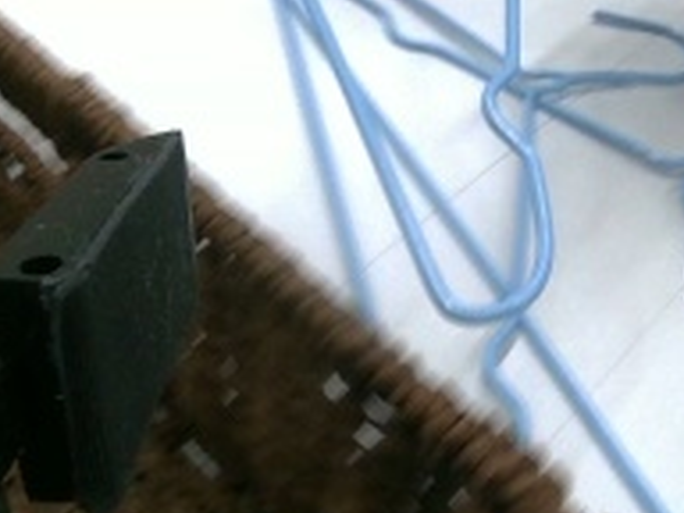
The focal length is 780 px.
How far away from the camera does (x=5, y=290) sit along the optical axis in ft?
0.250

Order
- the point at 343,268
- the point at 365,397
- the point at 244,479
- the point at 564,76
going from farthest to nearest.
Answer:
the point at 564,76 > the point at 343,268 > the point at 244,479 > the point at 365,397

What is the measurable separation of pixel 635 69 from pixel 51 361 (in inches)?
13.78

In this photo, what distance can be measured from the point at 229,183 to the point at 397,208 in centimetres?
6.8

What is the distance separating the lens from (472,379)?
0.849 feet

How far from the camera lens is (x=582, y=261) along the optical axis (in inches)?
11.43

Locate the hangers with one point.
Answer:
[529,179]

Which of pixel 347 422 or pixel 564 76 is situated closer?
pixel 347 422

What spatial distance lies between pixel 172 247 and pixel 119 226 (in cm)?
1.8

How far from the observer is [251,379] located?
0.171 meters

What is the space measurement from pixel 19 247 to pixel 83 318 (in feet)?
0.037

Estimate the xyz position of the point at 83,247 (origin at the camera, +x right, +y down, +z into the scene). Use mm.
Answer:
(-26, -1, 81)

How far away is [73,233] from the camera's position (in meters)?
0.084

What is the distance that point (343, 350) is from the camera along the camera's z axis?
0.131 m

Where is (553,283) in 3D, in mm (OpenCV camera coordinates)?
(79, 10, 284)

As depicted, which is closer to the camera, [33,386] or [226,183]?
[33,386]

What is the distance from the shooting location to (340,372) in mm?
135

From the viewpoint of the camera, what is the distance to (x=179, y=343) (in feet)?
0.354
